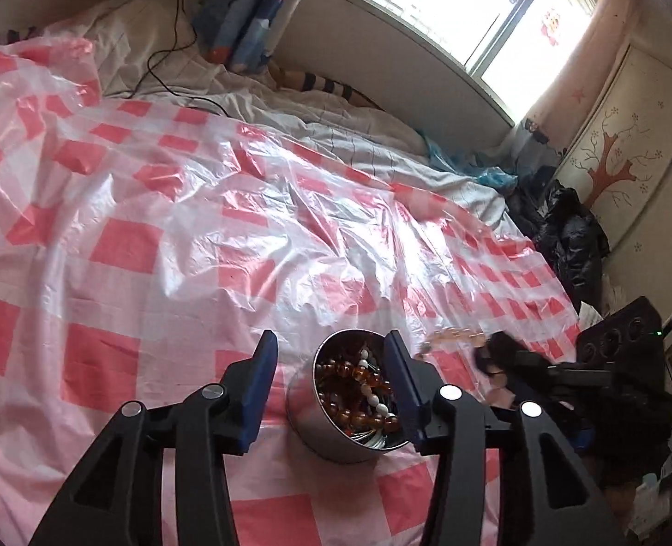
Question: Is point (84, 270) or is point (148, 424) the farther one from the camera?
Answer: point (84, 270)

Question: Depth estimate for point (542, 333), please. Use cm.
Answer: 51.0

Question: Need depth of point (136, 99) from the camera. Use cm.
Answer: 36.3

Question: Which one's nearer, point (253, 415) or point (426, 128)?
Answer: point (253, 415)

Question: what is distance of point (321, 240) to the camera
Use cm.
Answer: 36.1

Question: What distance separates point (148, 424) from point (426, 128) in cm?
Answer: 126.9

